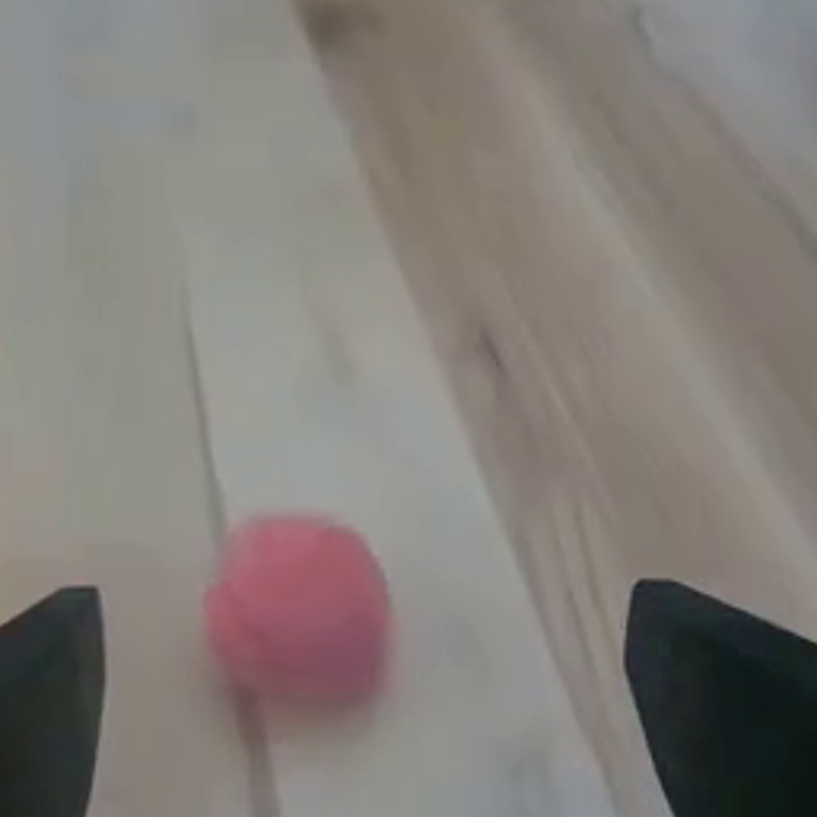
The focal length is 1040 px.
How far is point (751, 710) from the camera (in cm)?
8.3
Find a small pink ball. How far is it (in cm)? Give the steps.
Position in the image: (300, 618)
Edge pixels: (205, 610), (389, 610)
Apparent size = 389 - 205 = 184 px
Actual size ≈ 2.5 cm
Depth = focal length · actual size / apparent size = 1040 · 2.5 / 184 = 14.1 cm
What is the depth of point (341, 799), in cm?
14.0
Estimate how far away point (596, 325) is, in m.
0.188
